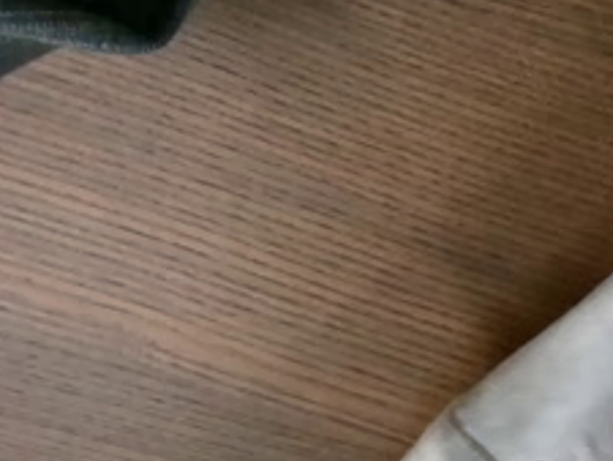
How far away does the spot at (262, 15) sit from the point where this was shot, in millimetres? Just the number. 171
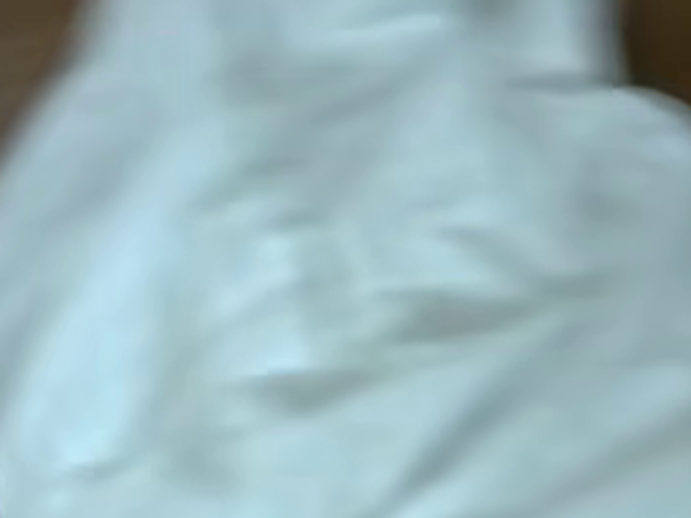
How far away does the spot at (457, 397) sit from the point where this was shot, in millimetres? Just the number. 331
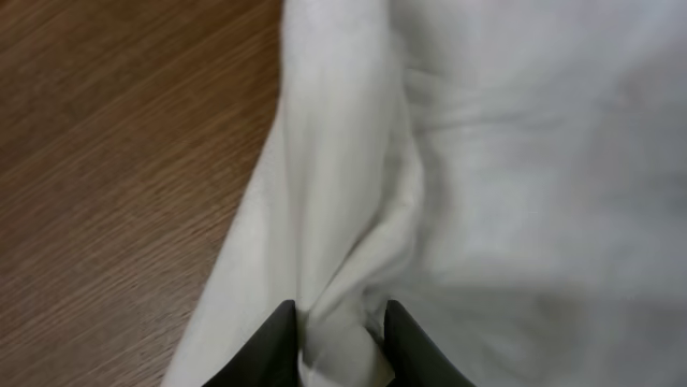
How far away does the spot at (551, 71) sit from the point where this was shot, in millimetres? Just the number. 116
